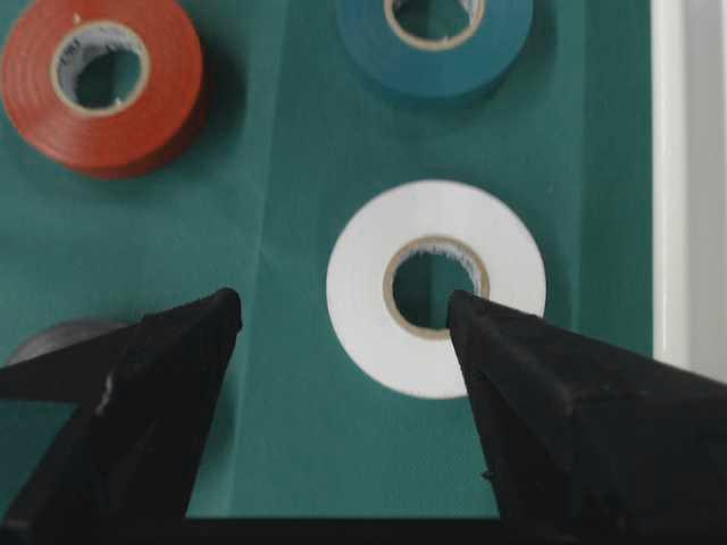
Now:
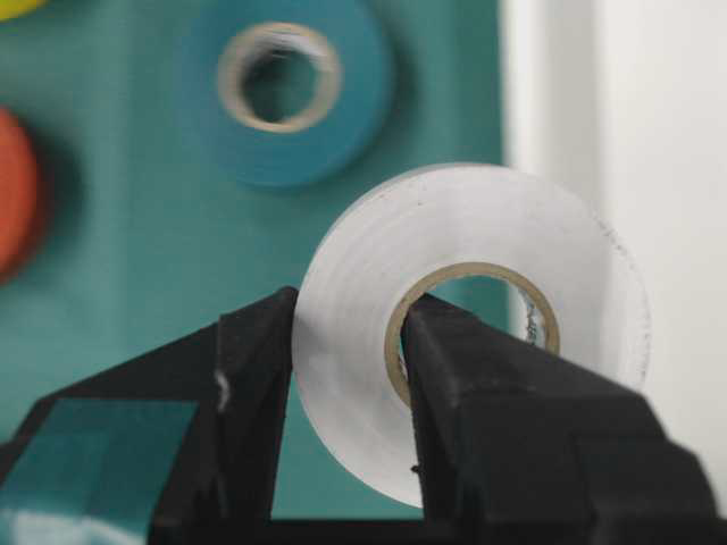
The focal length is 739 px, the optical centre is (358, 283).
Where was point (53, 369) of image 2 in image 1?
[197, 250]
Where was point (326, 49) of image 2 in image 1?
out of view
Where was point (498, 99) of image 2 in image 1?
[626, 43]
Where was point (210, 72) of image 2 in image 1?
out of view
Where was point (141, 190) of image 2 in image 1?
[293, 98]
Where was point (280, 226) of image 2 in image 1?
[416, 140]
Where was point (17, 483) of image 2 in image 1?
on the gripper
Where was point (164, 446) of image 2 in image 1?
on the gripper
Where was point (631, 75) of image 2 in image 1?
out of view
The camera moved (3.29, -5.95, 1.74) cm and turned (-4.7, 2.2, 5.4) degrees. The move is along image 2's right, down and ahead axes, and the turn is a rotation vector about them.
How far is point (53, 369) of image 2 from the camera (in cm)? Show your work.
Match in image 1: (197, 250)
Lens distortion: small
Without the rotation = (197, 250) rotated by (4.7, -2.2, -5.4) degrees = (161, 205)
Disparity in y = 205 - 369 = -164 px
Pixels from centre = 205 - 283 = -78 px
Depth = (focal length · move down - pixels from centre · move ahead) / disparity = (739 · (-5.95) - (-78) · 1.74) / (-164) = (-4397.05 - (-135.72)) / (-164) = -4261.33 / (-164) = 26.0 cm
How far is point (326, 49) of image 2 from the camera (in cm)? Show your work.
Match in image 1: out of view, so can't triangulate
Estimated depth ≈ 24.6 cm
